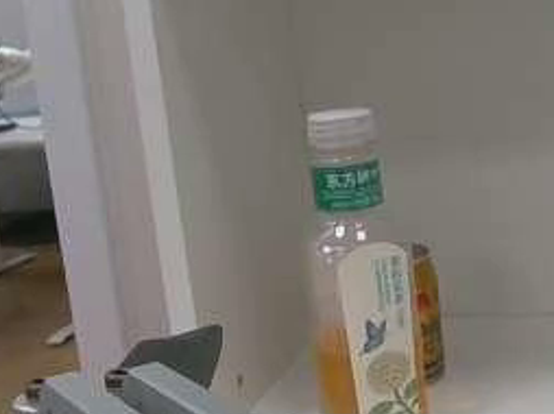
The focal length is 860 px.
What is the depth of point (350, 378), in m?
0.501
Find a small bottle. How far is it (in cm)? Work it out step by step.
Location: (360, 266)
Opposite edges: (310, 267), (410, 259)
Size in the image = sqrt((410 - 310)**2 + (267 - 259)**2) = 100 px
True size ~ 5.9 cm
Distance from the camera = focal length * true size / size in the image = 860 * 5.9 / 100 = 50.7 cm
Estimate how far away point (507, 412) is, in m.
0.548
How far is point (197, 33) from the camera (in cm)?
54.9
